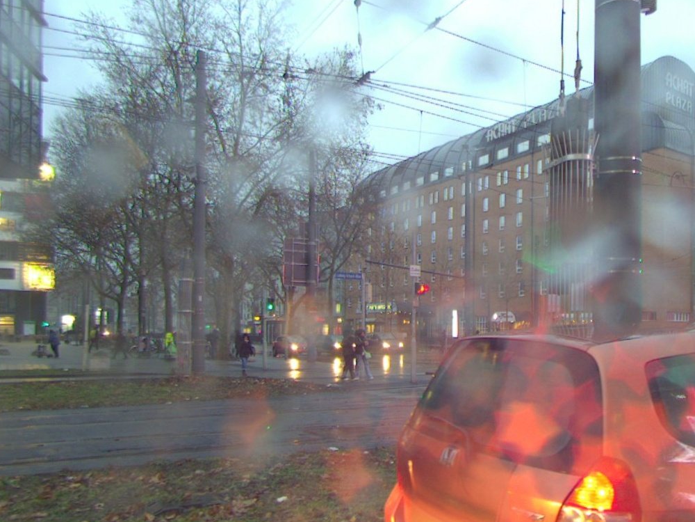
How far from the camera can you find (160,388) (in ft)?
55.9

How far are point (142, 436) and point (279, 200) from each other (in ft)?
83.0

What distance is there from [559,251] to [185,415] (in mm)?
7972

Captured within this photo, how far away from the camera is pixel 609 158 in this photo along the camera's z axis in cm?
626

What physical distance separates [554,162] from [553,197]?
319 mm

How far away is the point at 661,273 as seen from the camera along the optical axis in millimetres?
64098

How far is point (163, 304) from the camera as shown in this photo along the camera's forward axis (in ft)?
162

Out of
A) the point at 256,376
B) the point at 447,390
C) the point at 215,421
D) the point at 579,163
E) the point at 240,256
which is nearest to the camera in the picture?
the point at 447,390

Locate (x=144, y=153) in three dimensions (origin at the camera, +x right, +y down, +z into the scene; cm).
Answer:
(-964, -489, 3476)

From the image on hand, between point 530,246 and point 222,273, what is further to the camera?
point 222,273

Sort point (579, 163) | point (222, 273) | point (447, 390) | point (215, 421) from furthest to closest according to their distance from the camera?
point (222, 273), point (215, 421), point (579, 163), point (447, 390)

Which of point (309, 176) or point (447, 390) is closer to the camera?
point (447, 390)

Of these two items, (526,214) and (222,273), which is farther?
(222,273)

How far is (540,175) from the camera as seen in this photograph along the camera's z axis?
21.0ft

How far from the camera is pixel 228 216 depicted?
1377 inches

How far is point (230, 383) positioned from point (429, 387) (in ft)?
50.8

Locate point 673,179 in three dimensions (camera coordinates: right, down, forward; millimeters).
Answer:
(32569, -7957, 66146)

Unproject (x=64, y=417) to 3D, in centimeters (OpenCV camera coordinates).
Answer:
(-482, 259, 1214)

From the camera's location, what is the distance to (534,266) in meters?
6.26

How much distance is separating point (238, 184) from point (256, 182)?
154 inches

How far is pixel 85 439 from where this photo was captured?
9.52 meters

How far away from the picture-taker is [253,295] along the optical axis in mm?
38183

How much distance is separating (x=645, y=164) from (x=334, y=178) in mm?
37037
